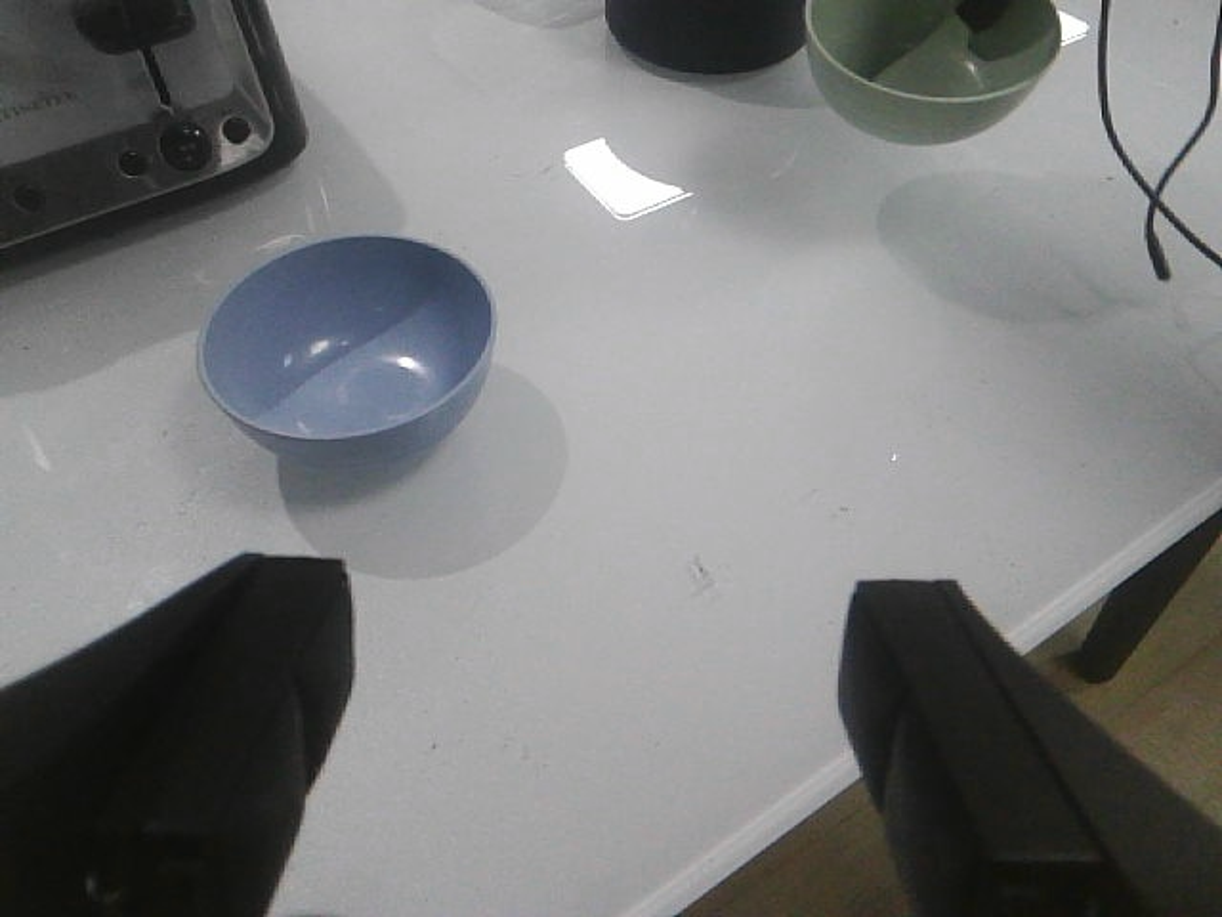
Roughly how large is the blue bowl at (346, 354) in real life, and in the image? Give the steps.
True size ~ 13.0 cm
Edges: (199, 351), (489, 351)
Size in pixels = 489 - 199 = 290 px
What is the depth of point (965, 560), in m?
0.421
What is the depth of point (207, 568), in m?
0.418
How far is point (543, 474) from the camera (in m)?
0.449
